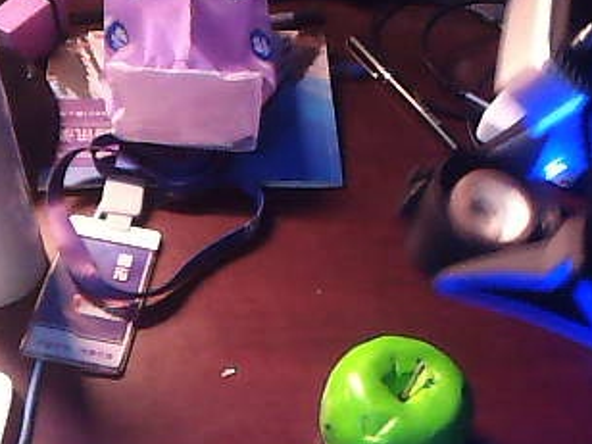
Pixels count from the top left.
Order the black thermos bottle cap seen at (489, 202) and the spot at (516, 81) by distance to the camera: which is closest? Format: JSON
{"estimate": "spot at (516, 81)"}

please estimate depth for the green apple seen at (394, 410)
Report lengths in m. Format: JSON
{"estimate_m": 0.436}

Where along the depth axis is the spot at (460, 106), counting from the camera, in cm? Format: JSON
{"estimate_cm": 67.3}

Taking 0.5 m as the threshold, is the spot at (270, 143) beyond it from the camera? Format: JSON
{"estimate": true}

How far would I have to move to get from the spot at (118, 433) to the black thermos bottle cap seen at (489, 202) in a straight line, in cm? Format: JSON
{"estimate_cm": 24.9}

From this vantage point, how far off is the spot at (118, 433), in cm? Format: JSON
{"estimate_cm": 49.3}

